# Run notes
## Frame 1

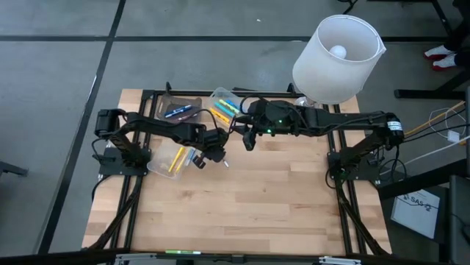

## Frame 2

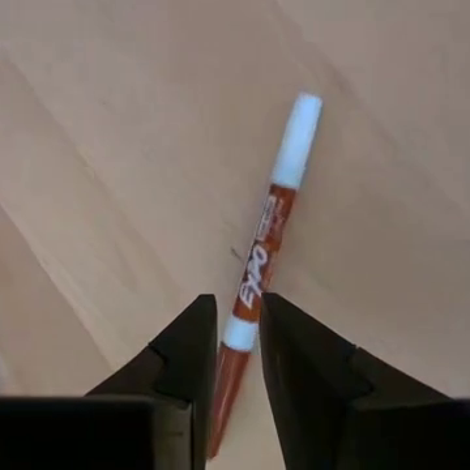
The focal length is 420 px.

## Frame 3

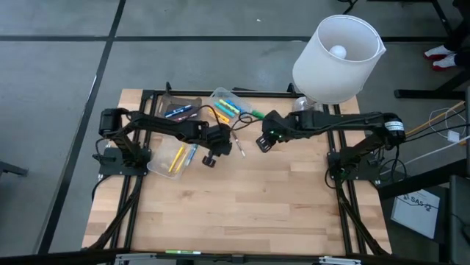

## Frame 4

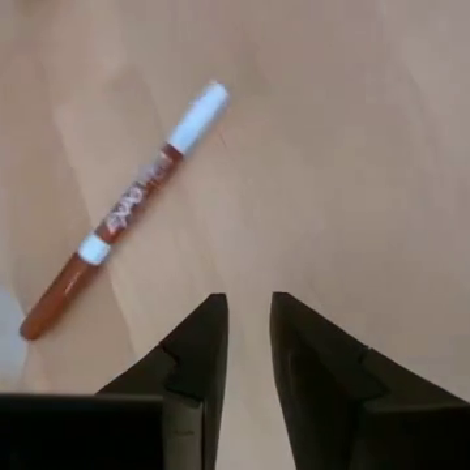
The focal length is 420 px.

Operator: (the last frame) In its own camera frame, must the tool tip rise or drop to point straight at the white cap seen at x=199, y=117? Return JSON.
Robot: {"value": "up"}
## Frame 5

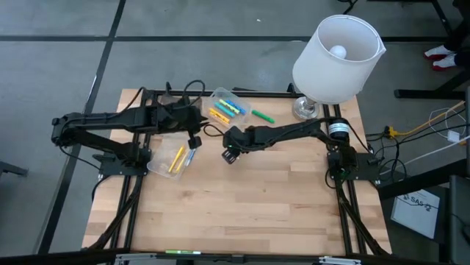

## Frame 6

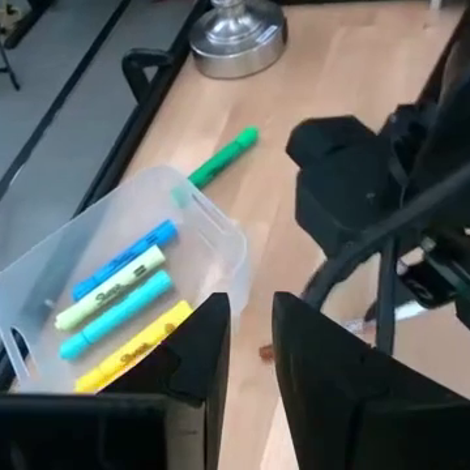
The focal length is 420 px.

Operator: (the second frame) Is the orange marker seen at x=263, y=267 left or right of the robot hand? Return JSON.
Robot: {"value": "right"}
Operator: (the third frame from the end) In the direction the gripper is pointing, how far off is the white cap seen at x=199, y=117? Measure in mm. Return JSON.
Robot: {"value_mm": 84}
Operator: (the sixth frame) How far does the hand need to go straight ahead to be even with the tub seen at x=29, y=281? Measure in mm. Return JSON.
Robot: {"value_mm": 256}
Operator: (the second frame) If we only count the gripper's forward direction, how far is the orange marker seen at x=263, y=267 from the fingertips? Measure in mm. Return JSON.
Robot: {"value_mm": 34}
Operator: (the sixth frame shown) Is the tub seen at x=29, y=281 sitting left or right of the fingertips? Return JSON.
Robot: {"value": "left"}
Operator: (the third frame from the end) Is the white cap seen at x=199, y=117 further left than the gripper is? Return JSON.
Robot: {"value": true}
